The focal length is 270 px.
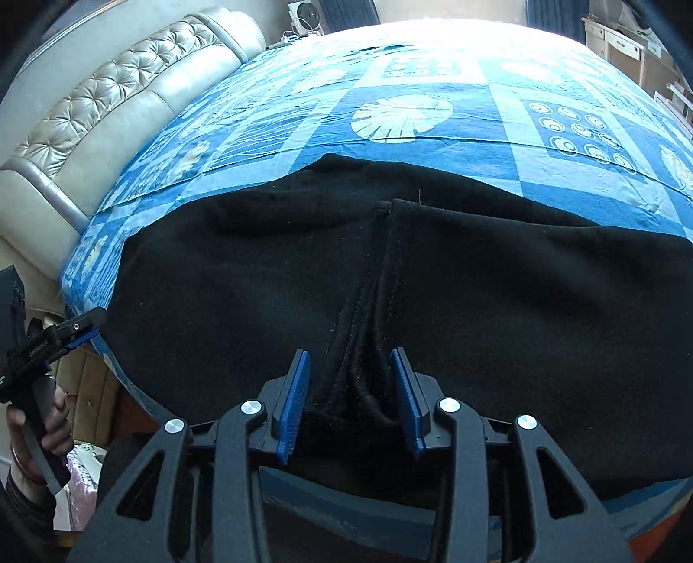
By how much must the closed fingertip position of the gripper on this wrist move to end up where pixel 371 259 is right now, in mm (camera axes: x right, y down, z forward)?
(11, -54, 21)

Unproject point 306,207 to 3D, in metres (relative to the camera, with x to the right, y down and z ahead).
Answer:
(-0.032, -0.062, 0.188)

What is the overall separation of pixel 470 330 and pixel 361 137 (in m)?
0.232

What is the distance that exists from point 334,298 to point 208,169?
0.347m

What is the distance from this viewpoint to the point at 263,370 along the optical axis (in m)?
0.138

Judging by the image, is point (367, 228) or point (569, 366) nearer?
point (569, 366)

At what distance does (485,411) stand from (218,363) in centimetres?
15.0

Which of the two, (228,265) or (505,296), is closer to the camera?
(505,296)

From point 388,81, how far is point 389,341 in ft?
1.379

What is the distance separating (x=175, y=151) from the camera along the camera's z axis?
0.504 metres

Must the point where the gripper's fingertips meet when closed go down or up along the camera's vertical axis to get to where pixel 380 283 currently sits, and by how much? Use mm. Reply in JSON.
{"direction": "up", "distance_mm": 40}

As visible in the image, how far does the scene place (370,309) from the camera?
13.7 centimetres

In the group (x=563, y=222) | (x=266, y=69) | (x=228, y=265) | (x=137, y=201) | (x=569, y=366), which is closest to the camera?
(x=569, y=366)

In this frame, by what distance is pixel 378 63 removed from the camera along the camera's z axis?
40.4cm

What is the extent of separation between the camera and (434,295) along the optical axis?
0.424 ft

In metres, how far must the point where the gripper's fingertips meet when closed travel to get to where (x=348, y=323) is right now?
0.021

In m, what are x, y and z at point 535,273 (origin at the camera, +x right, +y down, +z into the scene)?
(0.096, -0.009, 0.112)

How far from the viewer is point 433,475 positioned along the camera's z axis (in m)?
0.093

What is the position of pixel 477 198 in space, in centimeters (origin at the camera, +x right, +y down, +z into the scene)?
(8.3, -6.0, 15.0)

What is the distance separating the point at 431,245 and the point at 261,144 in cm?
30.7

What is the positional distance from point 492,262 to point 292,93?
519mm

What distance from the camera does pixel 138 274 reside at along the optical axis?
8.13 inches

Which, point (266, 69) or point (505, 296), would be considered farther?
point (266, 69)

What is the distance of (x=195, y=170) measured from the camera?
0.368m

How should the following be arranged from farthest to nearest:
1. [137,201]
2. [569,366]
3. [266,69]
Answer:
1. [266,69]
2. [137,201]
3. [569,366]

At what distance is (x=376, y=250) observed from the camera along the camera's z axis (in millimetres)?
151

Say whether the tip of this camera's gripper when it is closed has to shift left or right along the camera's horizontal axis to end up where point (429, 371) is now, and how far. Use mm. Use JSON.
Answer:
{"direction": "right", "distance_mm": 36}
